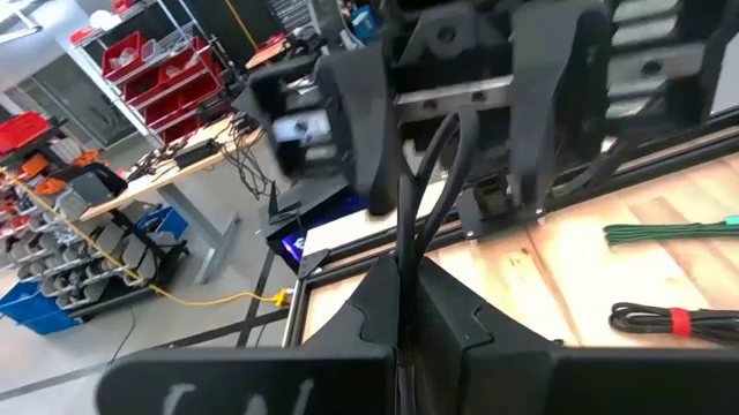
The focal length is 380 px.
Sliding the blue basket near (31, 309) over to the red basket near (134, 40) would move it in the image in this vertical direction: up.
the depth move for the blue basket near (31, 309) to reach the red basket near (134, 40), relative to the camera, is farther
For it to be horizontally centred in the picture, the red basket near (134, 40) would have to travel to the right.
